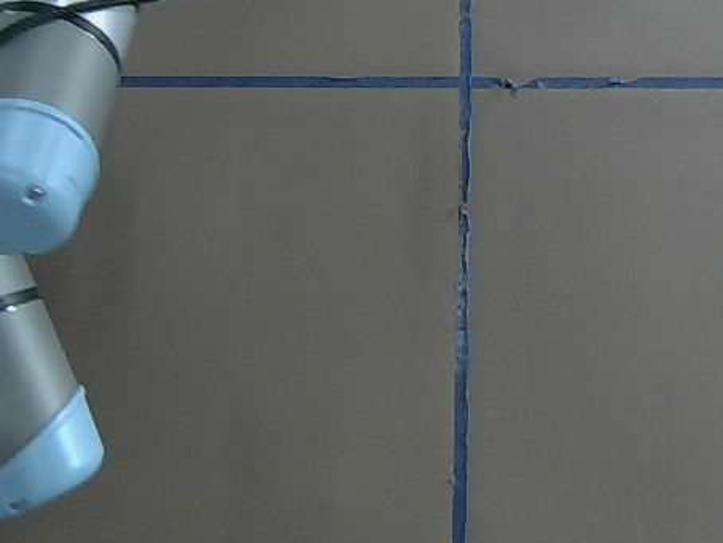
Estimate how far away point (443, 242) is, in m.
0.85
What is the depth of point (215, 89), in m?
0.89
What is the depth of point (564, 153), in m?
0.88
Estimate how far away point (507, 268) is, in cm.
84.5
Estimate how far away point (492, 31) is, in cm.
91.9
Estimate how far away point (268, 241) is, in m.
0.85
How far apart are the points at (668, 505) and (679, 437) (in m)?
0.05
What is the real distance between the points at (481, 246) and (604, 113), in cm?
14.8
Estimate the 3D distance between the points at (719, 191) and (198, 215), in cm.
40.3
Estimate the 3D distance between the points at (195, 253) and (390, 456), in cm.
21.6
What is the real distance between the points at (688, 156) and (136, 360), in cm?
44.7
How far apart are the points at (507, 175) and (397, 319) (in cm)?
14.1
